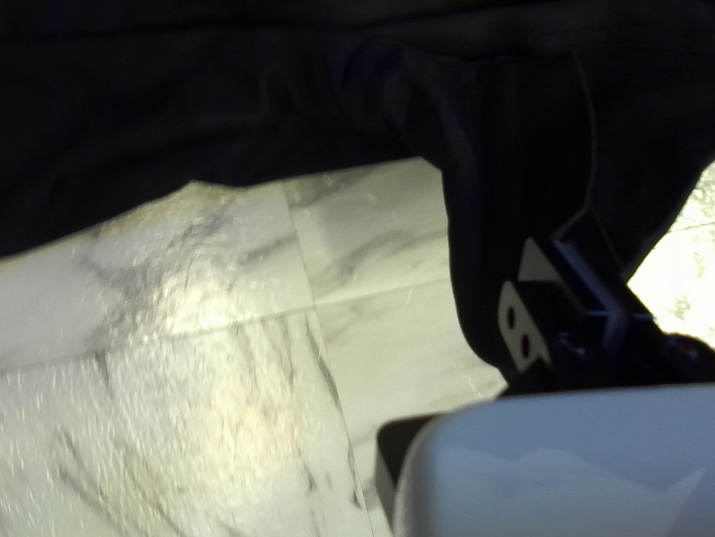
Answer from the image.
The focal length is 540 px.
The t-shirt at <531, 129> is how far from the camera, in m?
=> 0.225 m
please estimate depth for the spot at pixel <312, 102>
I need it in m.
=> 0.256 m
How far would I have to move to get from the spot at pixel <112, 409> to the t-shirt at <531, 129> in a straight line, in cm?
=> 27.1 cm
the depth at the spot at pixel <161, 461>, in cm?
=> 31.8 cm
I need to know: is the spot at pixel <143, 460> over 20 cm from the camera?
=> yes
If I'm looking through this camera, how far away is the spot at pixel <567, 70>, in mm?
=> 232 mm
